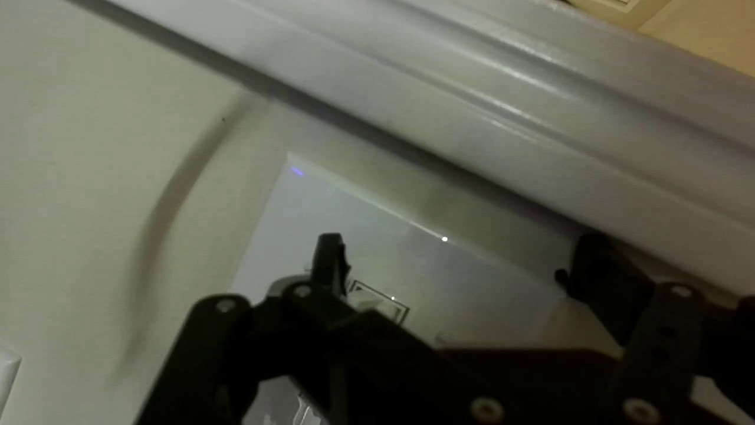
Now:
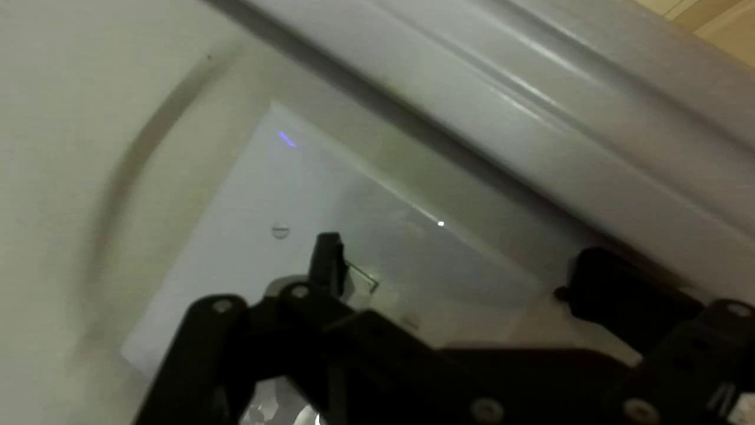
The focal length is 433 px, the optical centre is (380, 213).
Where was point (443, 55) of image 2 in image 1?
[439, 94]
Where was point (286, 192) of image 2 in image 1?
[310, 232]
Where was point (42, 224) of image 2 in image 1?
[91, 287]
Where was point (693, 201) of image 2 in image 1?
[683, 198]
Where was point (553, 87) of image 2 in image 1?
[542, 110]
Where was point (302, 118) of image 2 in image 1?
[317, 163]
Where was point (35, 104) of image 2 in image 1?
[71, 180]
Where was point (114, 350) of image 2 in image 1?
hidden
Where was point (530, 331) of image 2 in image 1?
[551, 332]
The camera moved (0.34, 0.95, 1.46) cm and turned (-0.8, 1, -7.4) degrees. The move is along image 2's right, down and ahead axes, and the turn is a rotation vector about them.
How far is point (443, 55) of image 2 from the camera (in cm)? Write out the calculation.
In image 1: (439, 94)
Lens distortion: small
With the camera's turn undone = (439, 94) rotated by (0.8, -1, 7.4) degrees = (447, 96)
Parallax in y = 96 - 55 = 41 px
Pixels from centre = 96 - 213 = -117 px
Depth = (focal length * move down - pixels from centre * move ahead) / parallax = (433 * 0.95 - (-117) * 1.46) / 41 = (411.35 - (-170.82)) / 41 = 582.17 / 41 = 14.2 cm
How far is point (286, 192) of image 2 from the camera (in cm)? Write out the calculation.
In image 1: (310, 232)
Lens distortion: small
With the camera's turn undone = (310, 232) rotated by (0.8, -1, 7.4) degrees = (301, 216)
Parallax in y = 216 - 192 = 24 px
Pixels from centre = 216 - 213 = 3 px
Depth = (focal length * move down - pixels from centre * move ahead) / parallax = (433 * 0.95 - 3 * 1.46) / 24 = (411.35 - 4.38) / 24 = 406.97 / 24 = 17.0 cm
